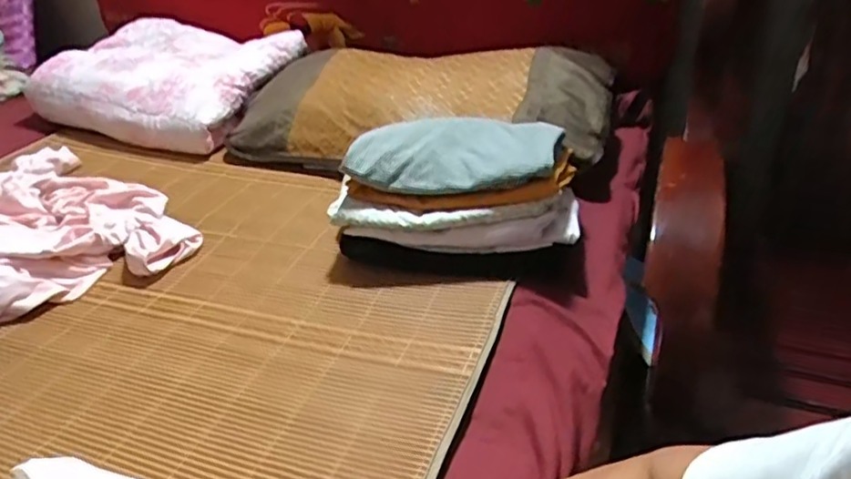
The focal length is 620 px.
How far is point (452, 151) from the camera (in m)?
0.78
